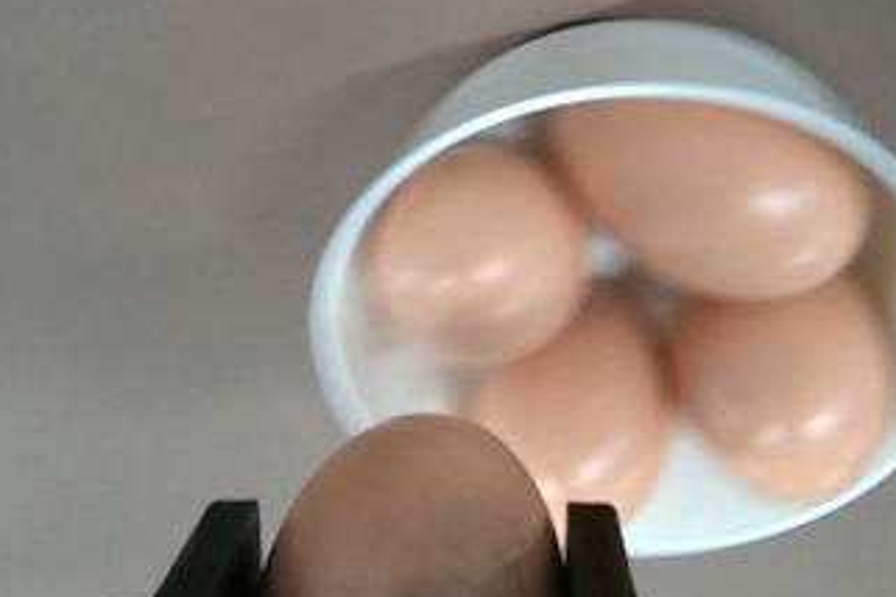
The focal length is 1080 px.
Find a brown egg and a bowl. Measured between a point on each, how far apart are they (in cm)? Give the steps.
Brown egg: pixel (788, 380), depth ≈ 20.3 cm
Bowl: pixel (378, 375), depth ≈ 22.1 cm
Gap in the image plane ≈ 7.9 cm
Depth gap = 22.1 - 20.3 = 1.8 cm
Straight-line distance = √(gap in the image plane² + depth gap²) = √(7.9² + 1.8²) = 8.1 cm
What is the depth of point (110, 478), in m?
0.31
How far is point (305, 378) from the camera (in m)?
0.28
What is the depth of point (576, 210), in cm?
20.6
